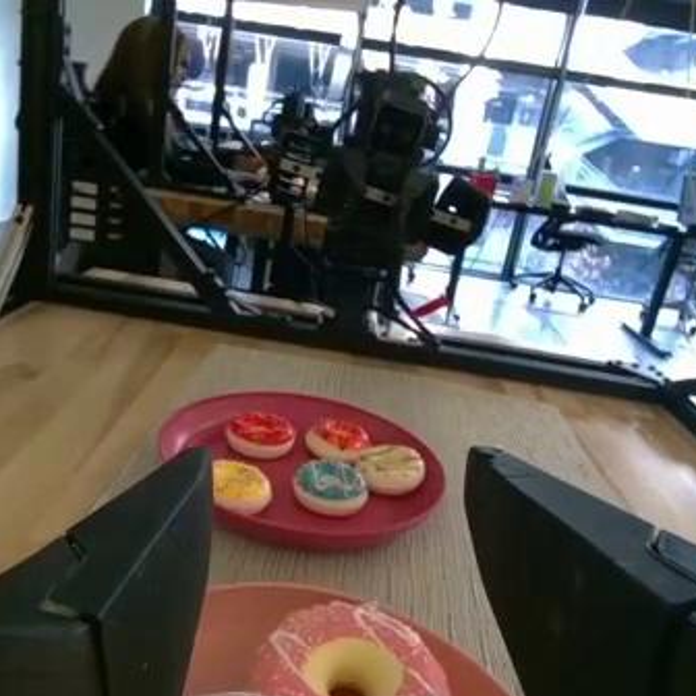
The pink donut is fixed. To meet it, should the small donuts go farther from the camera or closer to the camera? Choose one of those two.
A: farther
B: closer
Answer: B
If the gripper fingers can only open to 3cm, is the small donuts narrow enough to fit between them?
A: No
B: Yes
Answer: A
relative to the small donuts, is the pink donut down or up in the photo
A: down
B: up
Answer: A
